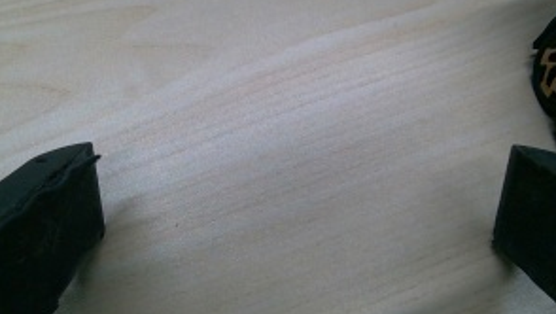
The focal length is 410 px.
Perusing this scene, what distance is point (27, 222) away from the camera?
6.3 cm

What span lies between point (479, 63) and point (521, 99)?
15 mm

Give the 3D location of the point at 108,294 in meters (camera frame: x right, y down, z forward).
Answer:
(-0.039, 0.031, 0.093)

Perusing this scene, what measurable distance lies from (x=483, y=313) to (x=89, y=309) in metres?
0.089

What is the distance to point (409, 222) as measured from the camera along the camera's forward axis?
0.337 ft

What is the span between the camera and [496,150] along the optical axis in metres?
0.111

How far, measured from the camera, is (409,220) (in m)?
0.103

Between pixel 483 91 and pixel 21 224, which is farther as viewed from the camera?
pixel 483 91

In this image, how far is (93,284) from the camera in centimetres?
9.4

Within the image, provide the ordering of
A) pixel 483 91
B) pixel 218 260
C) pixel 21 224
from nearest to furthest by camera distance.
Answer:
pixel 21 224 < pixel 218 260 < pixel 483 91

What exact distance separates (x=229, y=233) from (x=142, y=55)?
59 millimetres

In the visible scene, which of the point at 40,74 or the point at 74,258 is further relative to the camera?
the point at 40,74

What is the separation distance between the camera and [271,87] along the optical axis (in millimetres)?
116

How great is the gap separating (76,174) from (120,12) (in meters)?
0.071

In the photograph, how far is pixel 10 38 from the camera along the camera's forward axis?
0.120 m

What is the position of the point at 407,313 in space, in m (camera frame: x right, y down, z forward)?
(0.029, 0.035, 0.095)

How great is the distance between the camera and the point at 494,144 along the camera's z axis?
112 mm

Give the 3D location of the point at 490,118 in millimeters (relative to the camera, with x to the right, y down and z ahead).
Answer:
(58, -11, 115)

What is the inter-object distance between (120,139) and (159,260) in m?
0.035

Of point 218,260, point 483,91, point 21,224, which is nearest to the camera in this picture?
point 21,224

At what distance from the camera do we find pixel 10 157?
4.13 inches

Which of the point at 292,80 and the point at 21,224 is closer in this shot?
the point at 21,224

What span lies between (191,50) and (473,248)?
0.092 metres
